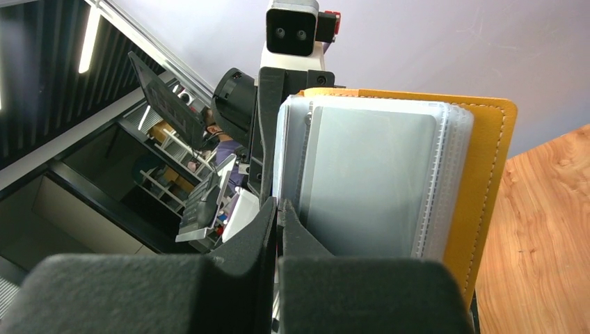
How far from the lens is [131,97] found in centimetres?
443.8

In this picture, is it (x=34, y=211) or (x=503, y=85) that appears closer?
(x=503, y=85)

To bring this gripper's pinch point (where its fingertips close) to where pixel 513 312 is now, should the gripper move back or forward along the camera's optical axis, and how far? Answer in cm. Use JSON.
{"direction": "forward", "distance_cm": 24.1}

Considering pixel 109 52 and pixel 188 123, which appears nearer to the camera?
pixel 188 123

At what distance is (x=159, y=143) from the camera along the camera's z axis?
4.35 m

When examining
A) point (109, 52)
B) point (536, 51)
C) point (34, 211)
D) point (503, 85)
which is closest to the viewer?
point (536, 51)

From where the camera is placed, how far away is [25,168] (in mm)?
3275

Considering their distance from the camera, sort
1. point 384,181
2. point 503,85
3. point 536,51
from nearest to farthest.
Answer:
point 384,181
point 536,51
point 503,85

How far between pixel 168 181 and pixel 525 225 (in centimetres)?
454.5

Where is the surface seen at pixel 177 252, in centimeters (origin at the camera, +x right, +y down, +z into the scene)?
(-157.5, 119.8, 410.2)

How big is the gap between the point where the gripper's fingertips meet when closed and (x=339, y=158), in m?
0.05

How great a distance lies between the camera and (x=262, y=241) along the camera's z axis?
9.1cm

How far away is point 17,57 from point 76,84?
2.900ft

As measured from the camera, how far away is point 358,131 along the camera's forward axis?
109mm

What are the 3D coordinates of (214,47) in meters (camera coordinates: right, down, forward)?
(-0.178, -0.270, 0.684)

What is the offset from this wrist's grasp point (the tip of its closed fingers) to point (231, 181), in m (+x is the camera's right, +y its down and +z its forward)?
(-0.128, 0.017, 0.509)

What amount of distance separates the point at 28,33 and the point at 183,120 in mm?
2617

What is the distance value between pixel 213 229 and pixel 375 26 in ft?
1.65

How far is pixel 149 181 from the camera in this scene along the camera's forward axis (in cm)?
439.2

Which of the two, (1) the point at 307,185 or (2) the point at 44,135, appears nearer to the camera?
(1) the point at 307,185

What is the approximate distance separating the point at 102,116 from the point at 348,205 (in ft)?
15.77

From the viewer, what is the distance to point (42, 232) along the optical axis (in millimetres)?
3627

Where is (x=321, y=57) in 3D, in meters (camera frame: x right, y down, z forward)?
(0.026, -0.097, 0.269)

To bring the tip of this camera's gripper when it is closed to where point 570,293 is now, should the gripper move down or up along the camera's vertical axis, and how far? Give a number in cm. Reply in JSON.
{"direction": "down", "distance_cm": 13.6}

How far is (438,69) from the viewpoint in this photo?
55.8 cm

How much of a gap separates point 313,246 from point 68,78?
12.912 ft

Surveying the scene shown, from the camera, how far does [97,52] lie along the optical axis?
10.499 ft
